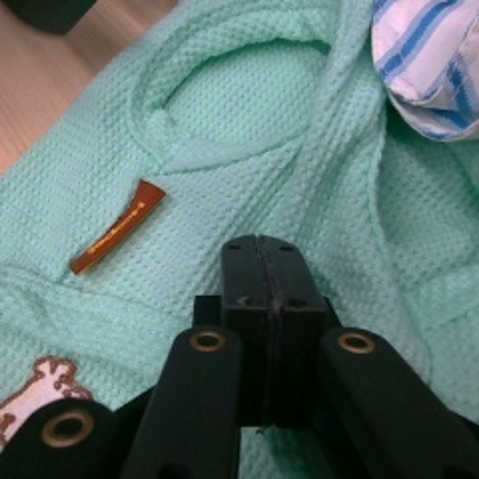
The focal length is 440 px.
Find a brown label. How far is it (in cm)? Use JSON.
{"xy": [150, 194], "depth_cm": 12.1}
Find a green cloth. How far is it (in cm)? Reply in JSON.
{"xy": [236, 112], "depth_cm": 14.1}
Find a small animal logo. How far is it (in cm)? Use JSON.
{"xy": [50, 386], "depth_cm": 10.9}
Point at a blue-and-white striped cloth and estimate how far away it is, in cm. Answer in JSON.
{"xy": [468, 54], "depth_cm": 9.6}
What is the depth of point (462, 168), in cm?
12.2
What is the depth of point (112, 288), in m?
0.119
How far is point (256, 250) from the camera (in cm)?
8.9
